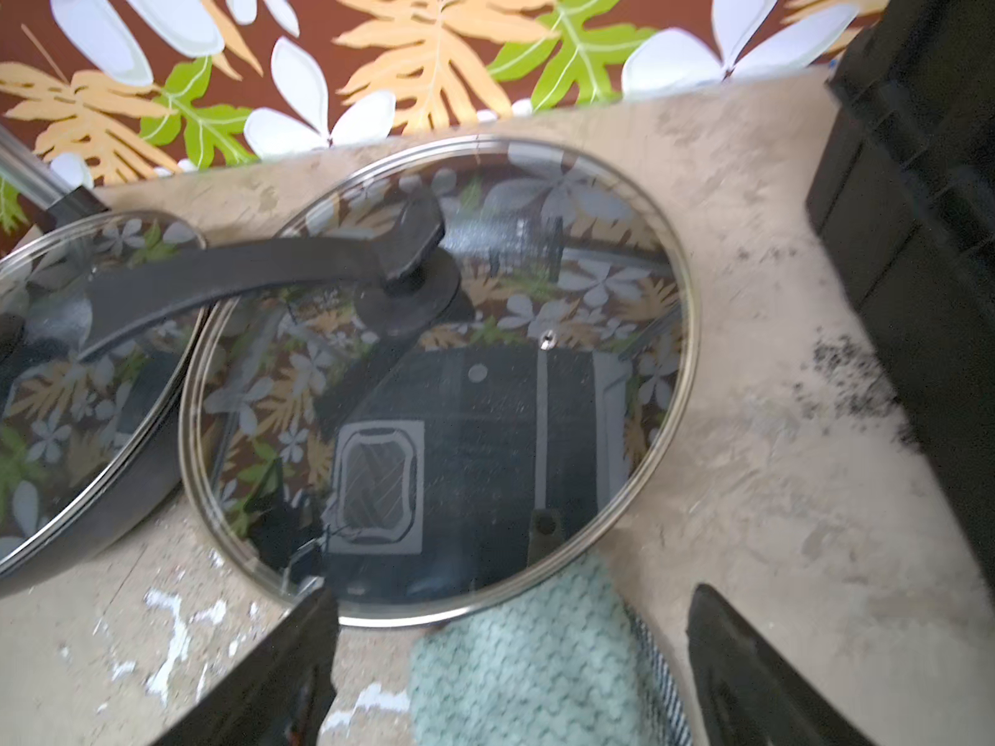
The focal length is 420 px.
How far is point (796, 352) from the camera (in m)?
0.289
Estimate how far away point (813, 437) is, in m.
0.261
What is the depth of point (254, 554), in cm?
20.9
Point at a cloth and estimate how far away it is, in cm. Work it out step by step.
Position in the image: (527, 665)
Edges: (411, 650), (639, 650)
Apparent size = 639 − 411 = 228 px
Physical size ≈ 12.3 cm
Distance from the camera = focal length × physical size / apparent size = 420 × 12.3 / 228 = 22.7 cm
